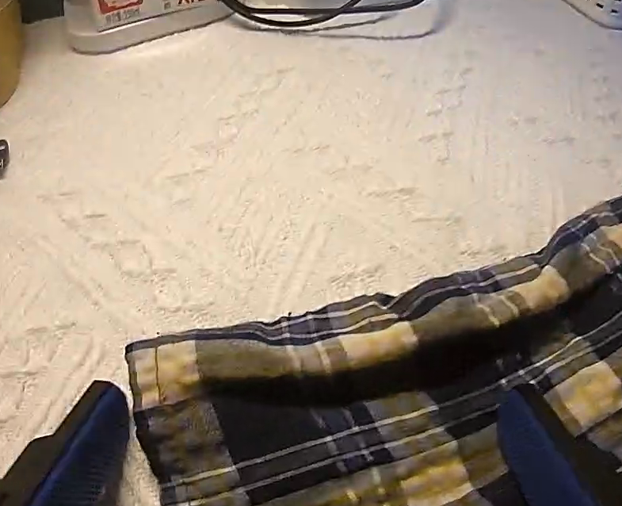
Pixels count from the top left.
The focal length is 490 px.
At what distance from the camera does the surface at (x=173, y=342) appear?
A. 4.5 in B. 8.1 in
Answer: A. 4.5 in
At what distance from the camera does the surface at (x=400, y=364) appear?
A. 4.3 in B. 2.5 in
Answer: A. 4.3 in
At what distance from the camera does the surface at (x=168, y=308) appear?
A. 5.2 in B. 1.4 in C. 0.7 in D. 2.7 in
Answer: A. 5.2 in
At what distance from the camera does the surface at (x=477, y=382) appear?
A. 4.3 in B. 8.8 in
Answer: A. 4.3 in
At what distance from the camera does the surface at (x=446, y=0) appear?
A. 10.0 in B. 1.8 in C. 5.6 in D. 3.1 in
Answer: A. 10.0 in
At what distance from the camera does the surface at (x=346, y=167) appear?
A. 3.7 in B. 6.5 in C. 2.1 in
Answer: B. 6.5 in
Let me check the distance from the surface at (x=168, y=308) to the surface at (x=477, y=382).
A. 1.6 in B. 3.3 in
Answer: B. 3.3 in
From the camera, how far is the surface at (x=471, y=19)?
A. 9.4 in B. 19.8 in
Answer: A. 9.4 in
